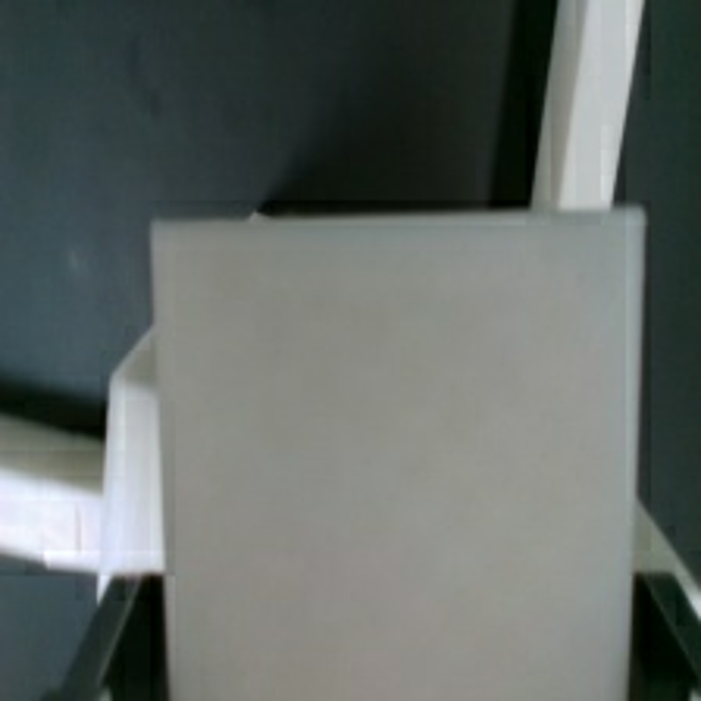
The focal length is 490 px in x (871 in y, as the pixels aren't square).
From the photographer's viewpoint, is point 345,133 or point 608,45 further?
point 345,133

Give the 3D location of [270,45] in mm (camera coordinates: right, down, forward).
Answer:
(-36, -72, 212)

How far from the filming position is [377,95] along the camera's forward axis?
21.5cm

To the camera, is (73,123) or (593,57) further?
(73,123)

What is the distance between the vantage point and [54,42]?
0.212 m

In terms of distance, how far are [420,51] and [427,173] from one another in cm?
2.9

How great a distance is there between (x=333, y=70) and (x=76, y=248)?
124 mm

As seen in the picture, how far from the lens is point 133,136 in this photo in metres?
0.218

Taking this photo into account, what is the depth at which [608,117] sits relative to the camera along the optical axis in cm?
18.8

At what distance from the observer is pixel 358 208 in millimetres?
223

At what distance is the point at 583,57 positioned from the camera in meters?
0.185

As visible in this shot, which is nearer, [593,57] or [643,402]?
[593,57]

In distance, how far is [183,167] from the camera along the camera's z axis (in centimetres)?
22.0

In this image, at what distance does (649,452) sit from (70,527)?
267 mm

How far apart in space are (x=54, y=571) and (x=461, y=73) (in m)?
0.238

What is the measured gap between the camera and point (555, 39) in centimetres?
20.9

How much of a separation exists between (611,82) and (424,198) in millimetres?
76

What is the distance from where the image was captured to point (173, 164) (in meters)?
0.219

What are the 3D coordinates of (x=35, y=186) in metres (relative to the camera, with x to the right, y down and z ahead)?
(-0.142, -0.040, 0.220)

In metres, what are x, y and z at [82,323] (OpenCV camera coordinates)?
(-0.126, -0.005, 0.230)

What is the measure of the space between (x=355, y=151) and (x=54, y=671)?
0.215 meters
